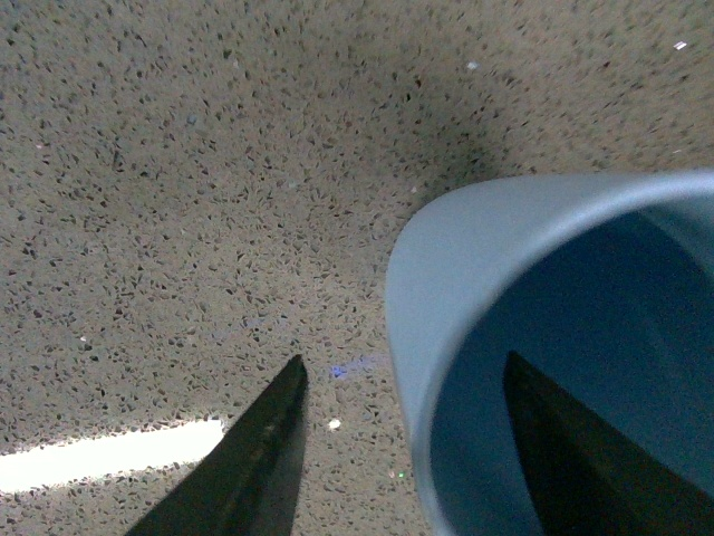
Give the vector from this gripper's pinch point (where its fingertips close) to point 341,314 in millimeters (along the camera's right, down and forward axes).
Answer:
(-14, -7, 62)

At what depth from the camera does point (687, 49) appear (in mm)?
156

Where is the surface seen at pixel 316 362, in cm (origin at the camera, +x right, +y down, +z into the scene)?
(-1.5, 3.3, 16.6)

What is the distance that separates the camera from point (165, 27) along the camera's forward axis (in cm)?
14.3

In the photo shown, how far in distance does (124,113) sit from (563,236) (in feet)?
0.465

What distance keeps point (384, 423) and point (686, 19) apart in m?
0.181

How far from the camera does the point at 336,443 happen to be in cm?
17.3

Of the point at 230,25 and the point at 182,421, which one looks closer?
the point at 230,25

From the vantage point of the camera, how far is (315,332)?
16.4 centimetres

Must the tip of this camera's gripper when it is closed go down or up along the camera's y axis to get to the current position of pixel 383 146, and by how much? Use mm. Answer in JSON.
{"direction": "up", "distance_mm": 66}

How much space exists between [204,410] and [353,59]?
136mm

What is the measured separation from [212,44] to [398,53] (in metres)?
0.062

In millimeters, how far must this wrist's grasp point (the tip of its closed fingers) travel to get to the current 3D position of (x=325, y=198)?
75

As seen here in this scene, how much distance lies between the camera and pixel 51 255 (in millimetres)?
152

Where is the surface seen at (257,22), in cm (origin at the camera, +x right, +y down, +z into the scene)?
(-3.3, -8.2, 14.5)

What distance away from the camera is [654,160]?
16.2 centimetres

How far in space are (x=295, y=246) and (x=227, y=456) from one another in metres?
0.098

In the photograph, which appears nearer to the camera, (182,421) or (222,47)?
(222,47)

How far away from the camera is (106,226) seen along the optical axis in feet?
0.498

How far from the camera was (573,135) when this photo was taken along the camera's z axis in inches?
6.23

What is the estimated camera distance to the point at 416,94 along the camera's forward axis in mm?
152

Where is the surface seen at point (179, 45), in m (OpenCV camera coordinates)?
(-0.058, -0.075, 0.144)

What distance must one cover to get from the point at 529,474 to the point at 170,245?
129 millimetres

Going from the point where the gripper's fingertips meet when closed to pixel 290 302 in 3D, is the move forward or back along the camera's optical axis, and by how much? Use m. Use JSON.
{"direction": "forward", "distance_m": 0.060}
